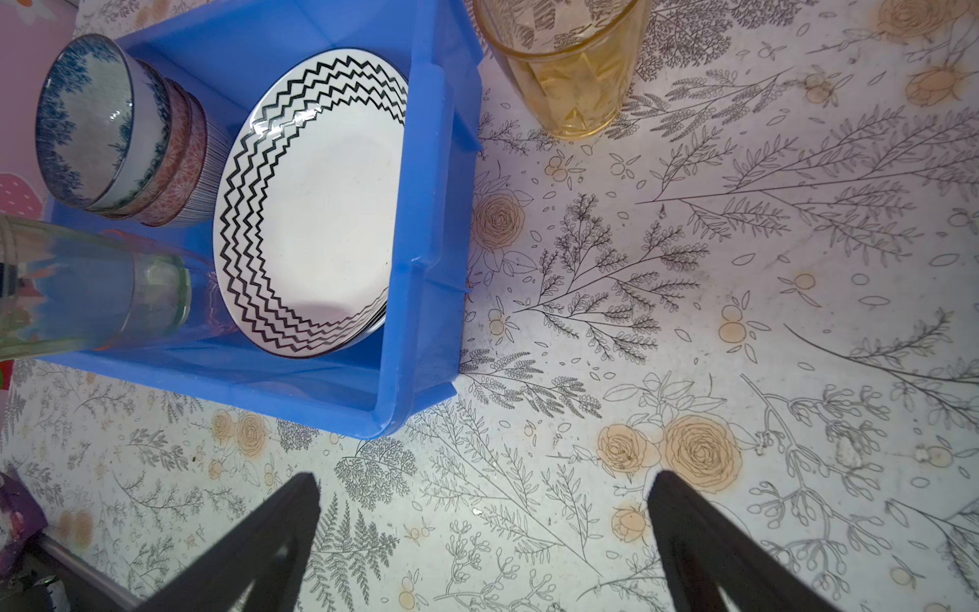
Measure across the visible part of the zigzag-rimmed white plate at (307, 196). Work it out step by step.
Real size: about 20.5 cm
Edge pixels: (291, 356), (320, 54)
Size in the image = sqrt((320 - 291)^2 + (356 - 54)^2) = 303 px
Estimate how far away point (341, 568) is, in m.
0.27
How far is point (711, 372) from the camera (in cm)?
19.4
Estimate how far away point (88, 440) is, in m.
0.41
